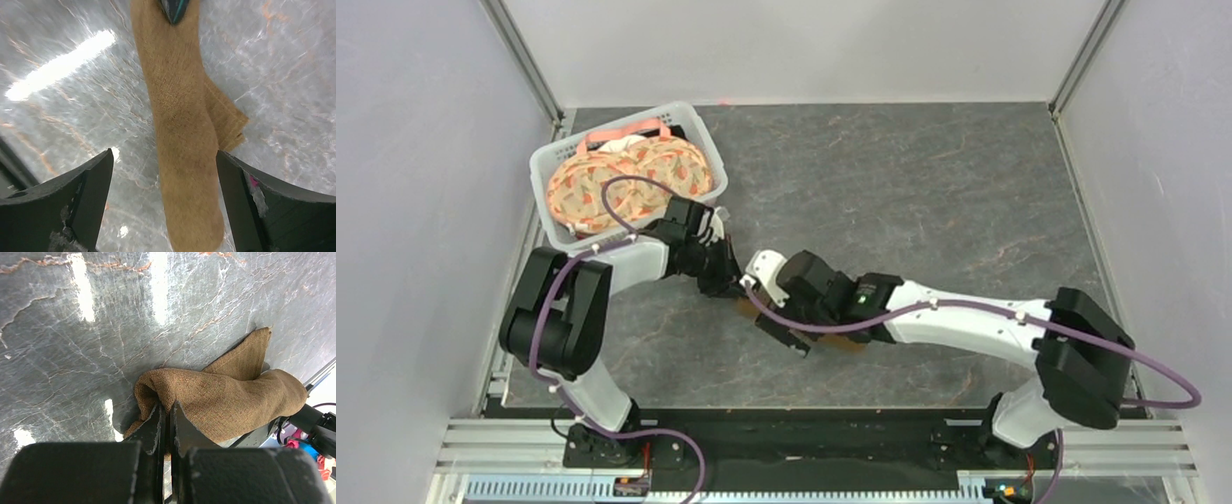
**Question:** Looking at the image, how far left or right of the fingertips is the napkin at (225, 399)? Reply in plain English.
**Answer:** 1.9 inches to the right or so.

**Question:** How far should the end effector advance along its axis to be level with the napkin at (225, 399)? Reply in plain English.
**Answer:** Still 0.6 inches.

